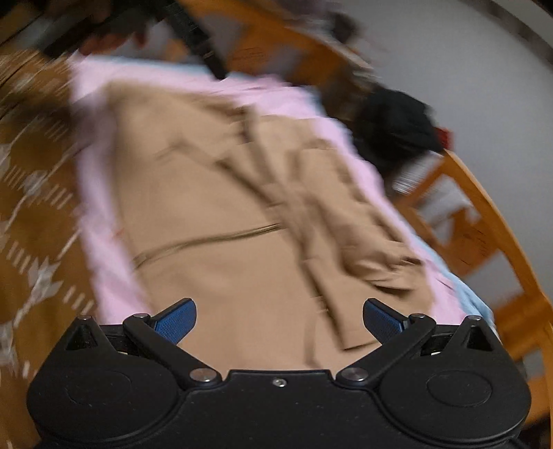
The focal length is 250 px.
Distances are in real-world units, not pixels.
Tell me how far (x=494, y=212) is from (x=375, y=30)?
100.75 inches

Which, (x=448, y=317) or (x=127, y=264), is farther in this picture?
(x=448, y=317)

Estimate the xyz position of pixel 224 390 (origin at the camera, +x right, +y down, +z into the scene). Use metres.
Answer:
(-0.012, 0.034, 0.053)

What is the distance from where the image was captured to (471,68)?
4.563 ft

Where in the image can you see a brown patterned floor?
(31, 221)

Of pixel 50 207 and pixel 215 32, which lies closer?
pixel 50 207

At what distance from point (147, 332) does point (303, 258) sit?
273 mm

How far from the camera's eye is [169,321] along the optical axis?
10.1cm

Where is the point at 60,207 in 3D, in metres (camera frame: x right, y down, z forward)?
(-0.202, -0.031, 0.185)

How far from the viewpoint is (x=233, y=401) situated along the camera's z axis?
0.050m

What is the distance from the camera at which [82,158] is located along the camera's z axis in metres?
0.224

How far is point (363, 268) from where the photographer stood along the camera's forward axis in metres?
0.377

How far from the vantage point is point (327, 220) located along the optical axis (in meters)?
0.396

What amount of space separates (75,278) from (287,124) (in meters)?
0.486

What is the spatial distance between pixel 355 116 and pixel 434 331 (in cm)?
130.0

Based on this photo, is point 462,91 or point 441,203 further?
point 462,91

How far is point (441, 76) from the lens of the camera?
1.604m

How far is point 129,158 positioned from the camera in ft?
0.817
